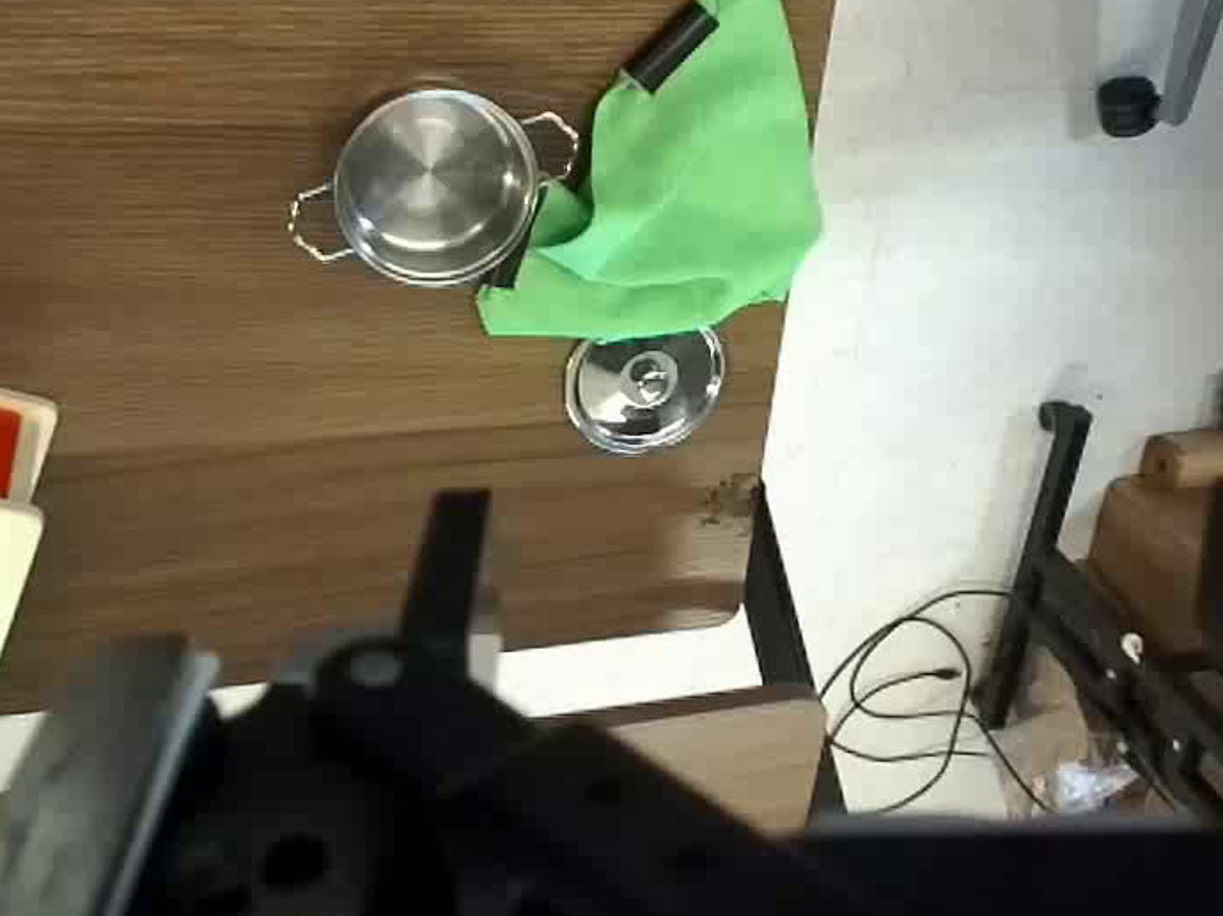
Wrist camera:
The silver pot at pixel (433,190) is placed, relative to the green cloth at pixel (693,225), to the left in this shot.
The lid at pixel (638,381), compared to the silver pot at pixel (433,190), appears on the right side in the image.
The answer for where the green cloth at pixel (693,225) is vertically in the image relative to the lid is up.
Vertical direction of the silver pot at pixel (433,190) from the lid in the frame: up
